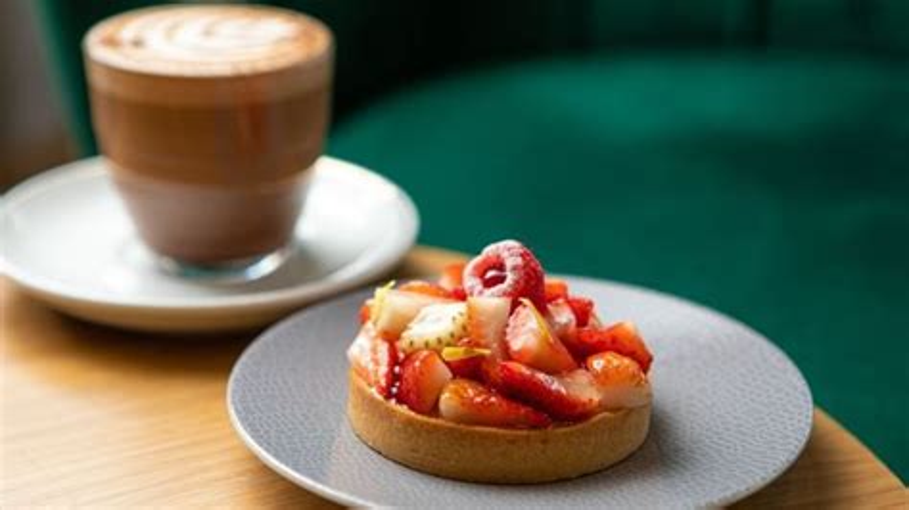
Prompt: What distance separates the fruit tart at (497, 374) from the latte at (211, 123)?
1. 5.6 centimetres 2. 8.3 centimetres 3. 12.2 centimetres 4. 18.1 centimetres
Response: 4.

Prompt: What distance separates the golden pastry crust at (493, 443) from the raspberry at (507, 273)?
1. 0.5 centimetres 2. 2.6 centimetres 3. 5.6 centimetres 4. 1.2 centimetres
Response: 3.

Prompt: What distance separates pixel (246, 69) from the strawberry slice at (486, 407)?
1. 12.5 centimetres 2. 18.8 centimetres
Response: 2.

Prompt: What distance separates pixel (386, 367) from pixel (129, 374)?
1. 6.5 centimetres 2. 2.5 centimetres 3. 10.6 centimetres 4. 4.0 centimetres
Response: 3.

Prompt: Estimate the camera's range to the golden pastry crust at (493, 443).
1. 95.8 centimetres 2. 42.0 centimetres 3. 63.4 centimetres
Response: 3.

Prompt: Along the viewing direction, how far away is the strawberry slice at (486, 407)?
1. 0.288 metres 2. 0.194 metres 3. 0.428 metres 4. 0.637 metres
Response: 4.

